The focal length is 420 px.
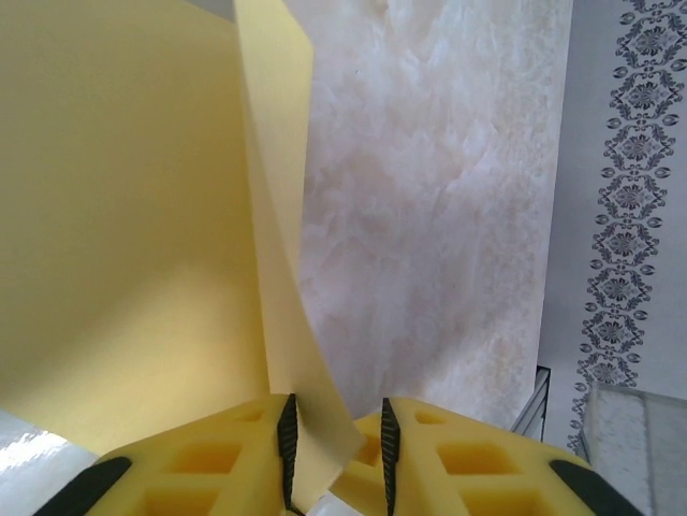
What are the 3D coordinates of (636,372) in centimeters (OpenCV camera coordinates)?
(39.3, 14.5, 54.7)

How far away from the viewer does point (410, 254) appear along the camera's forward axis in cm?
23.8

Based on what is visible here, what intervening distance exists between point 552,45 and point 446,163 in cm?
26.3

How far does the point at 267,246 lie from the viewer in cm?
15.0

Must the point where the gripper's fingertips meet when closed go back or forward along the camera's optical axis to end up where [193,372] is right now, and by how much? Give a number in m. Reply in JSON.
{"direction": "forward", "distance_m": 0.041}

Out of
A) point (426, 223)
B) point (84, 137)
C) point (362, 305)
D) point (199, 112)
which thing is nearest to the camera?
point (84, 137)

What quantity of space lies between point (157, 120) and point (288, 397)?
82mm

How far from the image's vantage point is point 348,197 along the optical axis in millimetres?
186

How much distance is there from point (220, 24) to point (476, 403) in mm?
346

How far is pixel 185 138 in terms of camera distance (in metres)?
0.122

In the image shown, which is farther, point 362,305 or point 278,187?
point 362,305

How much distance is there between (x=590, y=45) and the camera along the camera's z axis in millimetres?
520

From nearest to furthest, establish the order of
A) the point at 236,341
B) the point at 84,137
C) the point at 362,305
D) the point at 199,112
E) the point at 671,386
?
the point at 84,137 → the point at 199,112 → the point at 236,341 → the point at 362,305 → the point at 671,386

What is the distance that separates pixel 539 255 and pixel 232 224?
1.418 feet

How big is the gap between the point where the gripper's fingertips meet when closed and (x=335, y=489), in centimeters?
8.0

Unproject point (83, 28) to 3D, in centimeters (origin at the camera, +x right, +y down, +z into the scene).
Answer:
(-6.0, -5.5, 9.8)

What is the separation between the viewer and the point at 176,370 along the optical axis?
13.0 centimetres

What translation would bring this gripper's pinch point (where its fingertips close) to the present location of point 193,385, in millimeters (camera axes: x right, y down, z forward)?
(-47, 5, 41)

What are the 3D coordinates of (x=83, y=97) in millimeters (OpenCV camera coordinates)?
(-61, -39, 100)

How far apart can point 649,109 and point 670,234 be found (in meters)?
0.152

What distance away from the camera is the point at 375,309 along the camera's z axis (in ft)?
0.707

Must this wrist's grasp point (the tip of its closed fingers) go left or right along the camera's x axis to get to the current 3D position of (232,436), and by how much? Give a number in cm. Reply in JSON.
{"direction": "left", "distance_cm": 1.8}

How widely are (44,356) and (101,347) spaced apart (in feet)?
0.043

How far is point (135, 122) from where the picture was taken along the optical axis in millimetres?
110

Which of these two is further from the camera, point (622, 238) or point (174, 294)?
point (622, 238)

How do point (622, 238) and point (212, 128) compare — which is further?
point (622, 238)

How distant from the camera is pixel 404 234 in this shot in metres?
0.229
